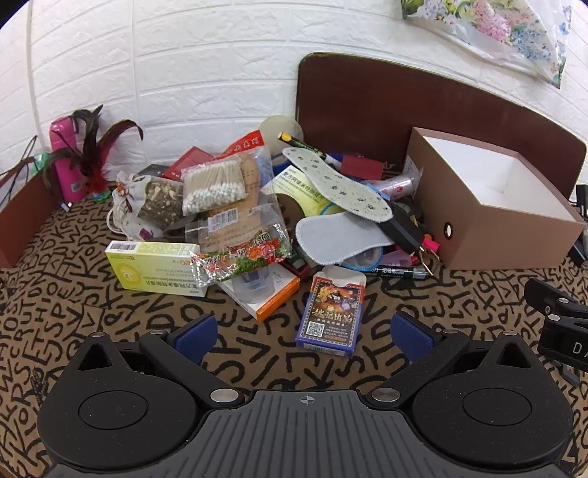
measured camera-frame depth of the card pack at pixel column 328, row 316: 0.280 metres
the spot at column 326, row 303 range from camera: 0.292 metres
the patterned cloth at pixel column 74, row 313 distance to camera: 0.258 metres
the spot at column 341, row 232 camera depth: 0.308 metres
